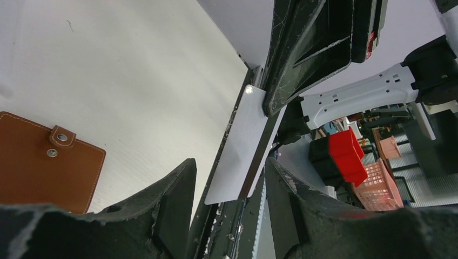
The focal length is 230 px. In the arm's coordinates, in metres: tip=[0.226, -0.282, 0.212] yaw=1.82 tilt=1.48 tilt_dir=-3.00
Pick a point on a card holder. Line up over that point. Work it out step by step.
Card holder: pixel (51, 164)
Where the gripper would land: (223, 161)
Error right in the picture ≈ -0.064 m
Error up in the picture ≈ 0.033 m
Picture right, in the arm's axes = (cos(yaw), sin(yaw)) = (cos(1.82), sin(1.82)) = (-0.247, 0.969)
Picture up, in the arm's axes = (-sin(yaw), cos(yaw)) = (-0.969, -0.247)
Move = error right · picture right + error up · picture up = -0.064 · (-0.247, 0.969) + 0.033 · (-0.969, -0.247) = (-0.016, -0.070) m
New position = tip + move = (0.226, -0.282) + (-0.016, -0.070) = (0.210, -0.352) m
Distance to move = √((-0.016)² + (-0.070)²) = 0.072 m
Lined up to begin with (within 0.02 m)? 0.072 ≥ 0.02, so no
